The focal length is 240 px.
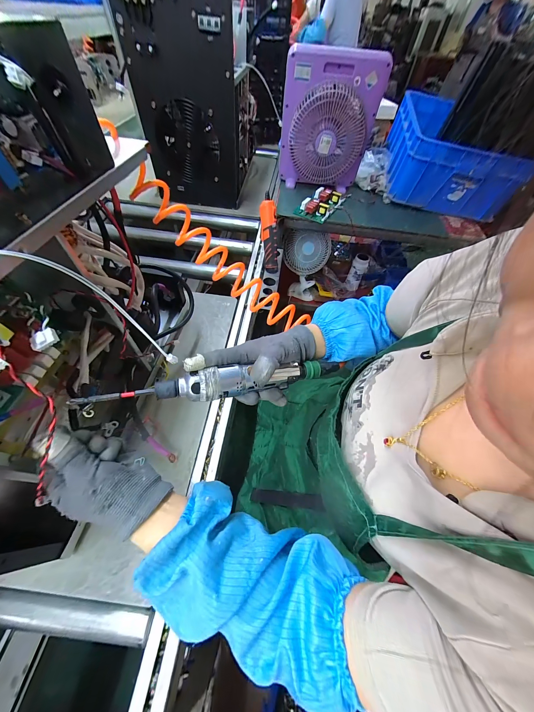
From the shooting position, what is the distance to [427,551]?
0.552 feet

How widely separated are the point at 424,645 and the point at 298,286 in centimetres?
113.9

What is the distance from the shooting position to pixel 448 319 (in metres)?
0.221

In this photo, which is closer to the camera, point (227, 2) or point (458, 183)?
point (227, 2)

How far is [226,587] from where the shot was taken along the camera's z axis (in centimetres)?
20.9

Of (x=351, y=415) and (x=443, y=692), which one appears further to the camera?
(x=351, y=415)

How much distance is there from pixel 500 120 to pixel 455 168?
0.417ft

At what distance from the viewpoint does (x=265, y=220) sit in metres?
0.673

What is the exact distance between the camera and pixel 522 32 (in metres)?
0.548

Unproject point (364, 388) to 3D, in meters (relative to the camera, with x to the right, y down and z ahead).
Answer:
(0.115, 0.038, 0.278)

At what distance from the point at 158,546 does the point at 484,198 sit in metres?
1.289

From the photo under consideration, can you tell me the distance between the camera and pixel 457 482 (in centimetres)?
17.2

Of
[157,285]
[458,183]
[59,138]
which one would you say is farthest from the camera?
[458,183]

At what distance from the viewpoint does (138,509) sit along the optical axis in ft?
0.767

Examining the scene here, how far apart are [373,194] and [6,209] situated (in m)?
1.093

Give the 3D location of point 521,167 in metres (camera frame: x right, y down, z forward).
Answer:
(0.807, -0.598, 0.747)

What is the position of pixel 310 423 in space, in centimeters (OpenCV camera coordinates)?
(9.0, 13.7, 48.2)

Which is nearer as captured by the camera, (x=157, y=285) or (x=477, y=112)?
(x=157, y=285)

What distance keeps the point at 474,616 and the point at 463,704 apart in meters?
0.044

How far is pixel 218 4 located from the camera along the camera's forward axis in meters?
0.489

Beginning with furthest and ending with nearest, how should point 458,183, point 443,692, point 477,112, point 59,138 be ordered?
point 458,183
point 477,112
point 59,138
point 443,692

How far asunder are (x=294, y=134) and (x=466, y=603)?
1.095 meters

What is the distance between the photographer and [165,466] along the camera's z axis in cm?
41.4
